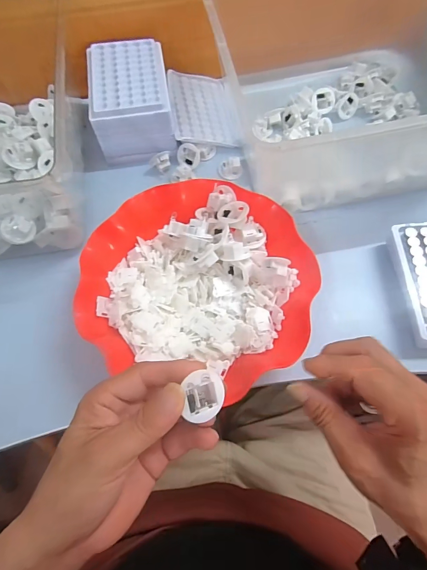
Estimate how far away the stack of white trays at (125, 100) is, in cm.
45.6
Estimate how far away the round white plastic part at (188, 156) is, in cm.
46.1
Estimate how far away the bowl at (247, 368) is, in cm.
35.5
